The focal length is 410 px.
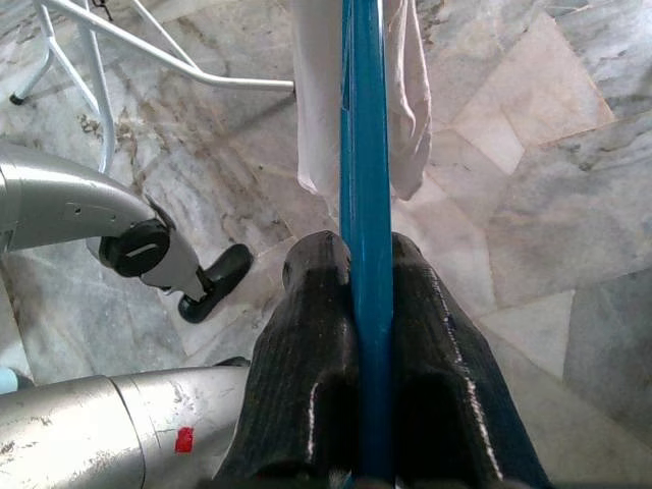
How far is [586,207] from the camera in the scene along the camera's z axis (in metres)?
0.843

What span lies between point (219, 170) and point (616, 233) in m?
0.867

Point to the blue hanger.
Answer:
(366, 204)

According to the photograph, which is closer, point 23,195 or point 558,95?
point 23,195

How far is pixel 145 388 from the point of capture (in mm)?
299

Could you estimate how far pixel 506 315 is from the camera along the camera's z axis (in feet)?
2.620

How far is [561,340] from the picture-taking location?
0.773m

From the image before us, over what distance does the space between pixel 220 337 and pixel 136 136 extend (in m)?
0.581

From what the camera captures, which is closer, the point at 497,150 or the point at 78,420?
the point at 78,420

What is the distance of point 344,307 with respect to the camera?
6.5 centimetres

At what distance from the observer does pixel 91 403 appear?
25.9cm

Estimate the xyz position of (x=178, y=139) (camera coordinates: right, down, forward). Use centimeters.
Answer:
(-37.4, -25.8, 103.1)

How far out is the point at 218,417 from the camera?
0.332 m

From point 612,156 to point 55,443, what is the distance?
40.78 inches

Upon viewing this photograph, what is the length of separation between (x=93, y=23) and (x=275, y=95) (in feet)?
1.442

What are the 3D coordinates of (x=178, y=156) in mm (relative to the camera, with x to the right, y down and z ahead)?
(-367, -211, 1014)

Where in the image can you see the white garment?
(317, 92)

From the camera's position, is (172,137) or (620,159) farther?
(172,137)

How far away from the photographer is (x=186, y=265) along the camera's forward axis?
2.065ft
